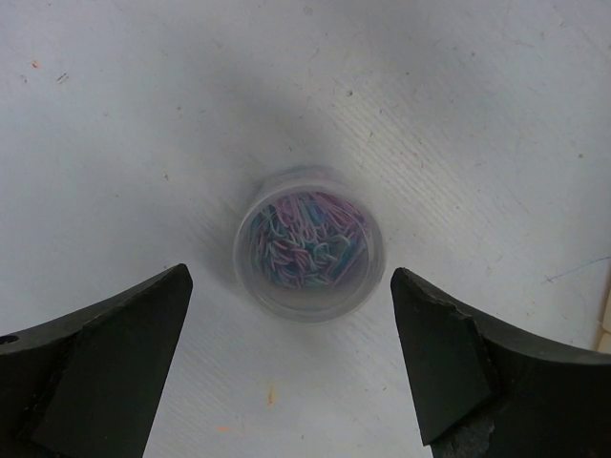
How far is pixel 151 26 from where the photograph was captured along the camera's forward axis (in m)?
0.171

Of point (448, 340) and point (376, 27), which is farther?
point (376, 27)

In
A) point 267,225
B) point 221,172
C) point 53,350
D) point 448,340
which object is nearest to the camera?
point 53,350

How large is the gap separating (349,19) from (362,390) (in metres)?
0.194

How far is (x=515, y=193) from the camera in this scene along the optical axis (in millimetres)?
185

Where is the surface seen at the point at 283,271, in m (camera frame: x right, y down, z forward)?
(-0.010, 0.016, 0.167)

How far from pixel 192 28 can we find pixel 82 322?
143 millimetres

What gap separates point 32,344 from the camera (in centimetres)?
7.1

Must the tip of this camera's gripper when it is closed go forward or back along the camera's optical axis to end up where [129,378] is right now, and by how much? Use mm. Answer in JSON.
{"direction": "back", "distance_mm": 49}

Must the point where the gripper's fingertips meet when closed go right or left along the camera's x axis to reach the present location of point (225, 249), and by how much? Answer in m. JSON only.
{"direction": "left", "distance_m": 0.036}

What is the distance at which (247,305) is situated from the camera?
0.669ft

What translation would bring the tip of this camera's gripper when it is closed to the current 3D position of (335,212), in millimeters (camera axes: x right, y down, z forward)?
(19, -26, 6)

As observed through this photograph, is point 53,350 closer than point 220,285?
Yes

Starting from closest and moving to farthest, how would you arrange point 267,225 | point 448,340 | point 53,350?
1. point 53,350
2. point 448,340
3. point 267,225

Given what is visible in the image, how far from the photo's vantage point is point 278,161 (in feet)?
0.606

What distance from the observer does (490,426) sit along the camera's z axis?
0.074 meters

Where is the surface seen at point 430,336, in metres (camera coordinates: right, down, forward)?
(0.036, 0.029, 0.108)

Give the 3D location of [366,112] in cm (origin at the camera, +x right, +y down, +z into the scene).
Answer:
(2.9, -5.8, 17.8)

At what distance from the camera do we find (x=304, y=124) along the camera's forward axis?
0.591ft

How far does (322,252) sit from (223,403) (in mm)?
121

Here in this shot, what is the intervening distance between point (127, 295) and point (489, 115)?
0.172 m

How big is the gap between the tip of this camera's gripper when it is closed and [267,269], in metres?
0.021

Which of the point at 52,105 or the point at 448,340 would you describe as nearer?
the point at 448,340

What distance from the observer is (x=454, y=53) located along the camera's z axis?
17.0 centimetres

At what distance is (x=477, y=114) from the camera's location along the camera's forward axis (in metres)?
0.177

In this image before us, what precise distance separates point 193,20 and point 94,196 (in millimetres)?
99

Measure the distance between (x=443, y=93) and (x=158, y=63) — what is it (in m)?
0.135
